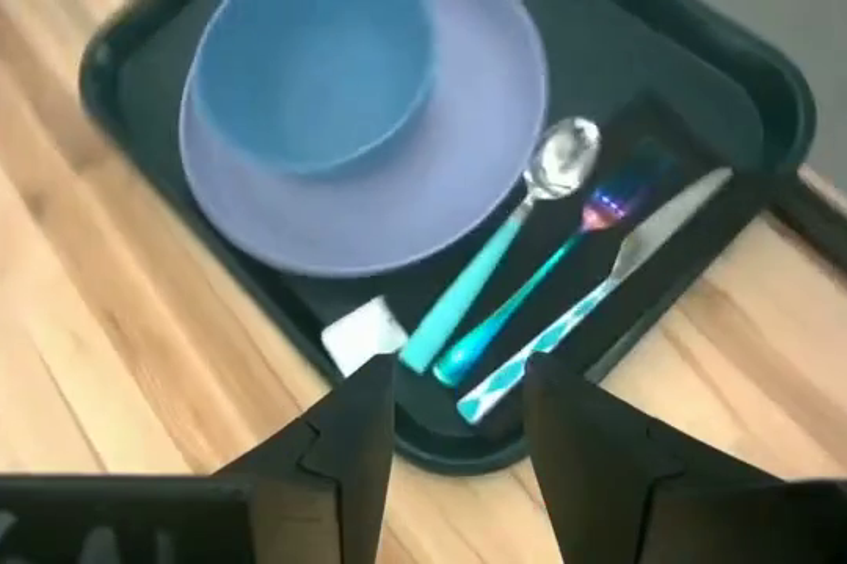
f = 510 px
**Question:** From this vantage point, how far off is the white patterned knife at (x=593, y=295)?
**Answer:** ~31.4 centimetres

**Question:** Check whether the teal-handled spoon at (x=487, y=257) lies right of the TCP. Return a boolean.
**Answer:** true

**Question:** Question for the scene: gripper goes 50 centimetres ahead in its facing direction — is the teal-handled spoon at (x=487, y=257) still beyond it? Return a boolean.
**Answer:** false

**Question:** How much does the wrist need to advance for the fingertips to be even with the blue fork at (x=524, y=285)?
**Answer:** ~20.7 centimetres

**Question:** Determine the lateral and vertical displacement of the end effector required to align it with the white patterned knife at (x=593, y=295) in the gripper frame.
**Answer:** right: 10.1 centimetres, down: 6.1 centimetres

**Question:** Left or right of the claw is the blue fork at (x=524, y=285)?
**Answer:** right

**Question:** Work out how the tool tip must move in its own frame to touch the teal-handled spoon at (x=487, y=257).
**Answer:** right: 3.7 centimetres, down: 4.2 centimetres, forward: 21.5 centimetres

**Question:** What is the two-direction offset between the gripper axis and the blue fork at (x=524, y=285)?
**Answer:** right: 6.0 centimetres, down: 5.8 centimetres

